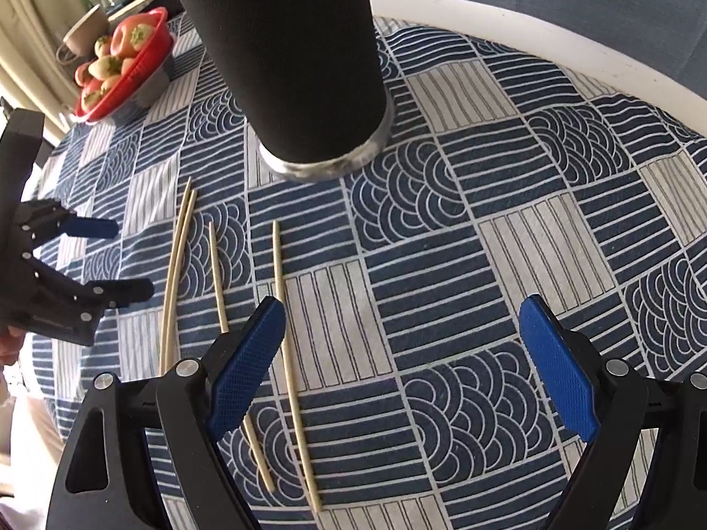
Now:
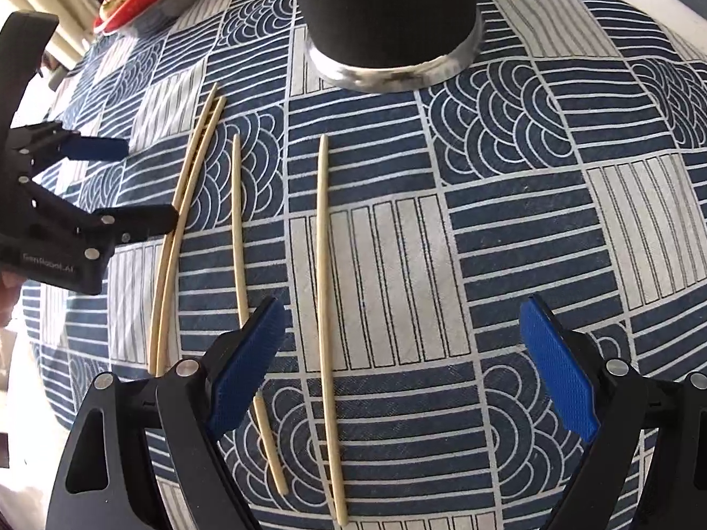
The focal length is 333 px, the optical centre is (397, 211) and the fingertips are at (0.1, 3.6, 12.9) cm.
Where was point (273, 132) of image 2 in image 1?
[238, 219]
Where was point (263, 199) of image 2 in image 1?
[236, 272]
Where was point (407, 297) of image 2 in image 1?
[342, 335]
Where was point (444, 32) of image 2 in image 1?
[358, 127]
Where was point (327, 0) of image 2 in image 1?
[265, 110]
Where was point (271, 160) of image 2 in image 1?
[239, 242]
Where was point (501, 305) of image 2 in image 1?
[412, 335]
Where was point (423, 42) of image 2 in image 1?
[342, 137]
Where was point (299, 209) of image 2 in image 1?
[263, 278]
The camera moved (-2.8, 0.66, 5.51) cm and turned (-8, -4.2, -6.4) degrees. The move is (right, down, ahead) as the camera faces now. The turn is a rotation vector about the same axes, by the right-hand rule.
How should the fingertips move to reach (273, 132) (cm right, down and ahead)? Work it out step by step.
Same point in image 1: (238, 219)
Lens distortion: too large to triangulate
Depth: about 17.4 cm
Right of the camera: about -7.0 cm
Down from the camera: about -4.4 cm
From the fingertips = (right, down, depth) - fingertips = (-7.0, -4.4, 17.4) - (0.1, 3.6, 12.9) = (-7.1, -8.0, 4.5) cm
Between the fingers? no
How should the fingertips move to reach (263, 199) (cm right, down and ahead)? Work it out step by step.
Same point in image 1: (236, 272)
Lens distortion: too large to triangulate
Depth: about 15.9 cm
Right of the camera: about -6.8 cm
Down from the camera: about -0.6 cm
From the fingertips = (right, down, depth) - fingertips = (-6.8, -0.6, 15.9) - (0.1, 3.6, 12.9) = (-6.9, -4.2, 3.0) cm
Between the fingers? no
